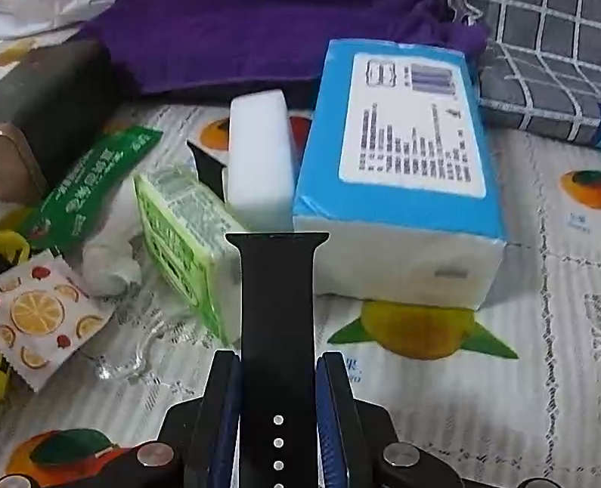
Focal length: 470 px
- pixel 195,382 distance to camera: 19.4 cm.
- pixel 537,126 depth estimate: 29.4 cm.
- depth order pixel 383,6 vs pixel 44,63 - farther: Pixel 383,6.
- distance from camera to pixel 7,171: 25.9 cm.
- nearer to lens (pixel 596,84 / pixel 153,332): Pixel 153,332.
